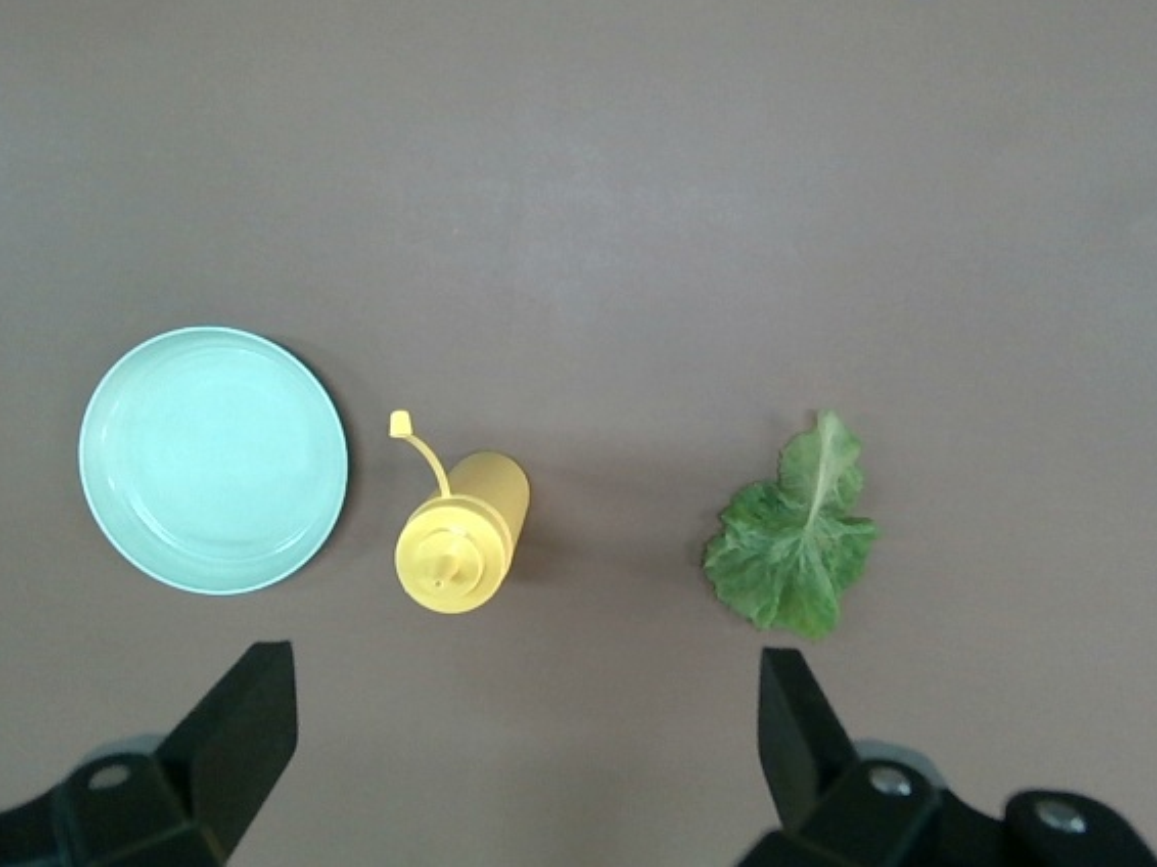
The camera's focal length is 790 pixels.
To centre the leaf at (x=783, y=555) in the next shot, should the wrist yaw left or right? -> right
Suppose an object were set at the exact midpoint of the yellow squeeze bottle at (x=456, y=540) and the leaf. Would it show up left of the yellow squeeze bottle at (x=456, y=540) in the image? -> no
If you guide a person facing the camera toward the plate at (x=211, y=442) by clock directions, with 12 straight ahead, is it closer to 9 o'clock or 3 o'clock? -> 3 o'clock
